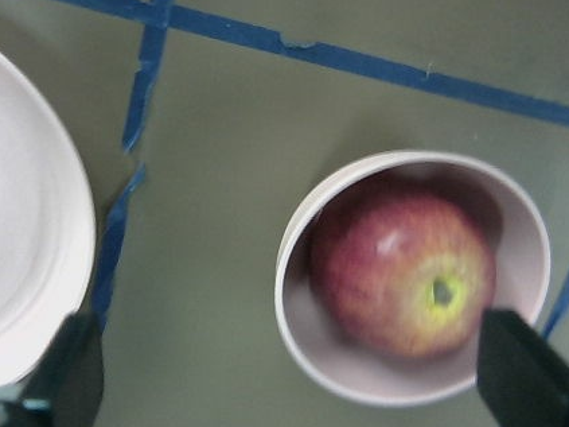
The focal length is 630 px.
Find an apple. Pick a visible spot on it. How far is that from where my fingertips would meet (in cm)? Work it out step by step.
Where the fingertips would meet: at (287, 332), depth ≈ 15.9 cm
Apple: at (406, 274), depth ≈ 24.8 cm
Ahead = object depth − fingertip depth = 24.8 − 15.9 = 8.9 cm
Right of the fingertips ≈ 5.3 cm
Down from the fingertips ≈ -0.1 cm
Distance = √(ahead² + right² + down²) = √(8.9² + 5.3² + (-0.1)²) = 10.4 cm
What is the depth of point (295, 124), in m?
0.292
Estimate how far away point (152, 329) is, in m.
0.316
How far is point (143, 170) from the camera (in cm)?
29.1
